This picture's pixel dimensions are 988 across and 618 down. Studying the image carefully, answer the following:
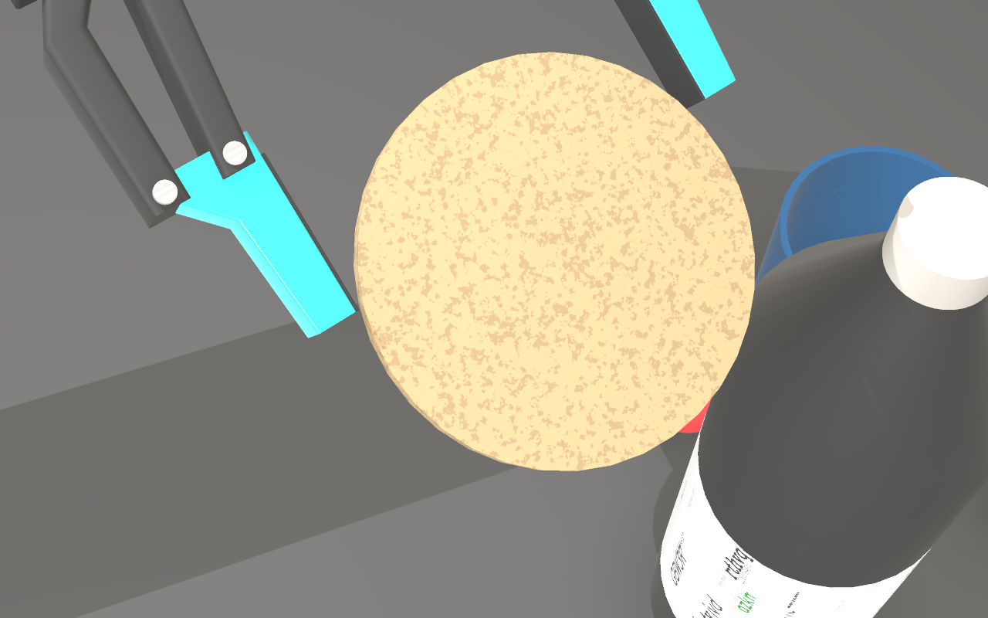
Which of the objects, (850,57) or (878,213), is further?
(850,57)

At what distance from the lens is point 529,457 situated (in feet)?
0.968

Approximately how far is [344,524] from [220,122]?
400mm

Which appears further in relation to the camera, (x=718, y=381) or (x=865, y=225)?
(x=865, y=225)

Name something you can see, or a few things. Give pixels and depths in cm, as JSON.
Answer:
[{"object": "coaster", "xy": [554, 262], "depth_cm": 30.0}]

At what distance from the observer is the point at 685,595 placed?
567 mm

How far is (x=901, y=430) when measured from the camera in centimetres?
39.9

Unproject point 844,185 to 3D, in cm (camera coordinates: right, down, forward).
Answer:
(15.7, -5.6, 65.5)

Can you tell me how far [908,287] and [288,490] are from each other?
0.361m

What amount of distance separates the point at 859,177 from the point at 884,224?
3.9 cm

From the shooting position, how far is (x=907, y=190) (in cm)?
65.1

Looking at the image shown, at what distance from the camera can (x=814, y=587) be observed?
0.484 meters

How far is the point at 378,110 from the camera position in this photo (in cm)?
75.9

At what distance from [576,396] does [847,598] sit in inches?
9.18

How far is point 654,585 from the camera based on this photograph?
62.4cm

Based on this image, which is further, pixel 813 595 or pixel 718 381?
pixel 813 595

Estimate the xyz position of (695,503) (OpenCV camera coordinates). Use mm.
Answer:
(71, 68, 514)

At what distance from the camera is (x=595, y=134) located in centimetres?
30.5
